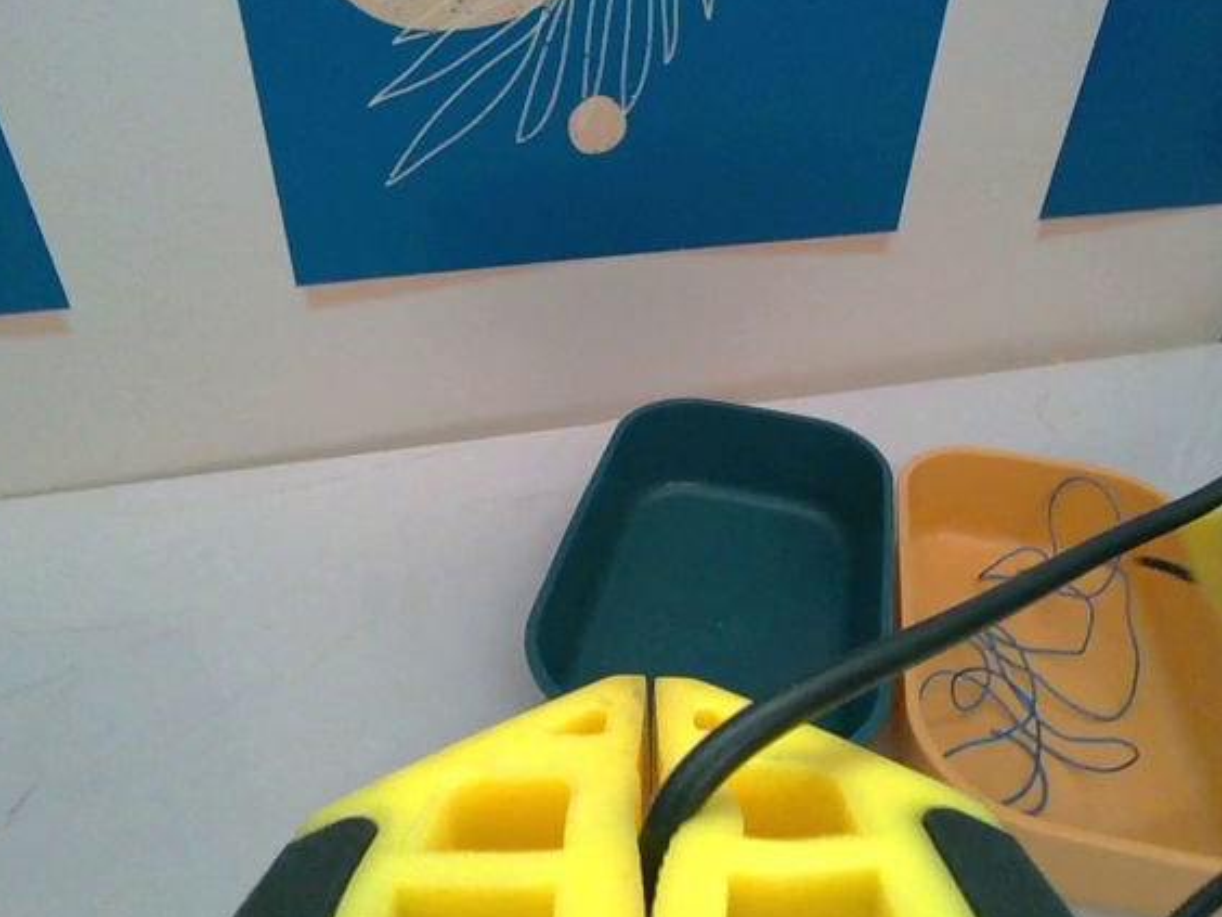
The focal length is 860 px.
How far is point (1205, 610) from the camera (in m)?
0.431
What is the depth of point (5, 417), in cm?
51.0
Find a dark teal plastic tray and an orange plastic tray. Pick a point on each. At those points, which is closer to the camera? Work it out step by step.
Dark teal plastic tray: pixel (724, 558), depth ≈ 51.5 cm
Orange plastic tray: pixel (1142, 820), depth ≈ 38.5 cm
Depths: 38.5 < 51.5
Answer: orange plastic tray
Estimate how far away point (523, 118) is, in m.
0.500
